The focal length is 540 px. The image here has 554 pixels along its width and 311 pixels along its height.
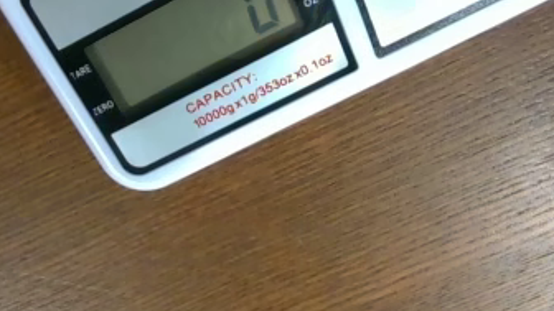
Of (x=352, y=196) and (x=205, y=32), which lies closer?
(x=205, y=32)

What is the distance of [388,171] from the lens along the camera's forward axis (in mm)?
172

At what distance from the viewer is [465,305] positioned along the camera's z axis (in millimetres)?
187

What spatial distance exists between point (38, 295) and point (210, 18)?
0.106 m

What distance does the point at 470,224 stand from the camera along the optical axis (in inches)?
7.06

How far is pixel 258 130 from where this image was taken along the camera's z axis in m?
0.148

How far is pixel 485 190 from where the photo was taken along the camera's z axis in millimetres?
177

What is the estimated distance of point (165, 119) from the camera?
142mm

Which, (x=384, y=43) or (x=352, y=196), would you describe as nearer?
(x=384, y=43)

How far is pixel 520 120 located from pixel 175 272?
0.388ft

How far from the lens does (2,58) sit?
150mm

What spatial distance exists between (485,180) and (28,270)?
0.150 meters

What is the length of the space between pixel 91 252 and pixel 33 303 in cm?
2.8

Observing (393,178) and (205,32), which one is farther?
(393,178)

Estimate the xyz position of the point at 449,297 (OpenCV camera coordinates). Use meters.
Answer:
(0.059, 0.049, 0.185)

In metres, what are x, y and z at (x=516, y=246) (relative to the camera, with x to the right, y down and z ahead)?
(0.080, 0.031, 0.183)

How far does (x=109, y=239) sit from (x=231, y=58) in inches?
2.82

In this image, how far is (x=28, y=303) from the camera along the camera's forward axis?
0.169m

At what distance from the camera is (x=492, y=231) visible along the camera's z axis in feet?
0.593

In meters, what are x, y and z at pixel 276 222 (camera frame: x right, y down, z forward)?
(-0.001, 0.022, 0.171)

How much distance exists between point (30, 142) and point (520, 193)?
15.5 centimetres
